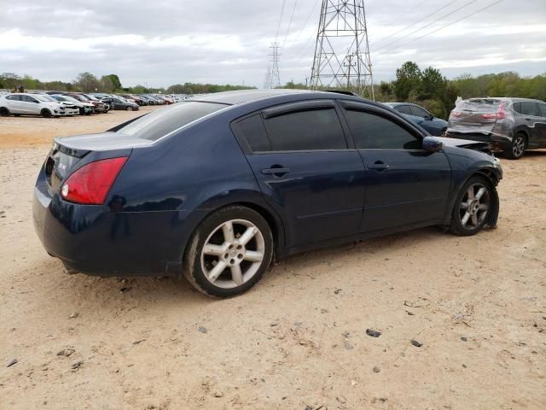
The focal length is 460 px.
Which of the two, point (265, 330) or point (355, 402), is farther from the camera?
point (265, 330)

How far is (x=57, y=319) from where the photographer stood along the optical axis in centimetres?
327

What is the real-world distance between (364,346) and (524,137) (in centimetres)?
1136

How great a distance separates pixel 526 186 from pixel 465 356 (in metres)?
6.55

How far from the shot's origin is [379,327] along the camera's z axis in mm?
3174

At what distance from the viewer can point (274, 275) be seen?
4.05 m

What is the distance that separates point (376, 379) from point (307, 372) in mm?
390

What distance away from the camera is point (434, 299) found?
11.8ft

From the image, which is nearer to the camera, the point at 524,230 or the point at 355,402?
the point at 355,402

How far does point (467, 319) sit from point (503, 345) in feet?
1.17

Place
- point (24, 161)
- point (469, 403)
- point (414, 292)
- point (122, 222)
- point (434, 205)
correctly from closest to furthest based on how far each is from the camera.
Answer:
1. point (469, 403)
2. point (122, 222)
3. point (414, 292)
4. point (434, 205)
5. point (24, 161)

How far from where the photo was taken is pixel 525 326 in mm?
3209

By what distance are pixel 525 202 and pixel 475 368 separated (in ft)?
16.8

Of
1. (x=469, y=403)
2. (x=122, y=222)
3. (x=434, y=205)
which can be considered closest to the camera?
(x=469, y=403)

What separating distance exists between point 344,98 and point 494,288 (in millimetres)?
2067

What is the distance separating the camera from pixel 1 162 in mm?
10875

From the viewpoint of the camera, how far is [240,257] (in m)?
3.54

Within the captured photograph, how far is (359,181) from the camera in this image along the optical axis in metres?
4.07

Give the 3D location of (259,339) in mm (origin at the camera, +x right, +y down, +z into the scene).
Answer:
(-86, 878, 3023)

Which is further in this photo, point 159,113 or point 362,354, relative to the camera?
point 159,113

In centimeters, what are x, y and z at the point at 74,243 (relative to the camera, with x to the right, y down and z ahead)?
(-131, 26, 306)

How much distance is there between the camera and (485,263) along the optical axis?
4375 millimetres

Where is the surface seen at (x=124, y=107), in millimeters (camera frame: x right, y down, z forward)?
(-15177, -10016, 47438)
